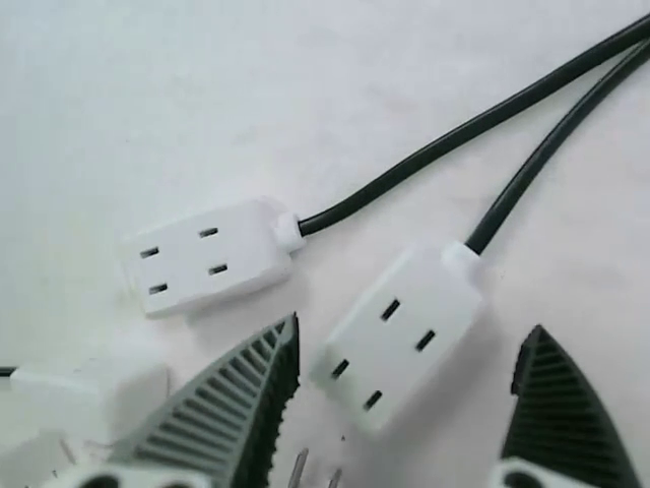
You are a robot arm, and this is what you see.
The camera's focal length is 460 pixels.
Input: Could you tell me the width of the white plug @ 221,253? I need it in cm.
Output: About 2.9 cm.
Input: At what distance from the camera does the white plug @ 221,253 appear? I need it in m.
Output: Around 0.147 m.
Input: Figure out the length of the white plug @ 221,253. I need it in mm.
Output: Estimated 58 mm.
